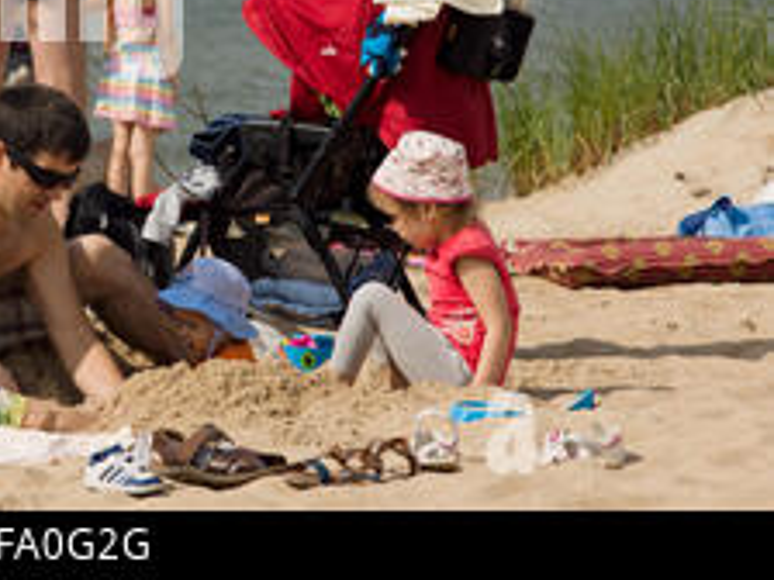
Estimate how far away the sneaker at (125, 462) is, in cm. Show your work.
Opposite edges: (83, 480), (166, 480)
Physical size across the view ≈ 19.6 cm
Apparent size = 166 - 83 = 83 px
Focal length ≈ 3660 px
Depth = focal length * physical size / apparent size = 3660 * 19.6 / 83 = 864.3 cm
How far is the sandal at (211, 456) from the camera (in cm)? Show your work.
Opposite edges: (153, 456), (286, 457)
Physical size across the view ≈ 32.2 cm
Apparent size = sqrt((286 - 153)^2 + (457 - 456)^2) = 133 px
Depth = focal length * physical size / apparent size = 3660 * 32.2 / 133 = 886.1 cm
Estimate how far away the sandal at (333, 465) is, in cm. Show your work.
Opposite edges: (285, 478), (381, 468)
Physical size across the view ≈ 23.0 cm
Apparent size = sqrt((381 - 285)^2 + (478 - 468)^2) = 97 px
Depth = focal length * physical size / apparent size = 3660 * 23.0 / 97 = 867.8 cm
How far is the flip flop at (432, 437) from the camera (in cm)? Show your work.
Opposite edges: (435, 409), (435, 472)
Physical size across the view ≈ 15.3 cm
Apparent size = 472 - 409 = 63 px
Depth = focal length * physical size / apparent size = 3660 * 15.3 / 63 = 888.9 cm
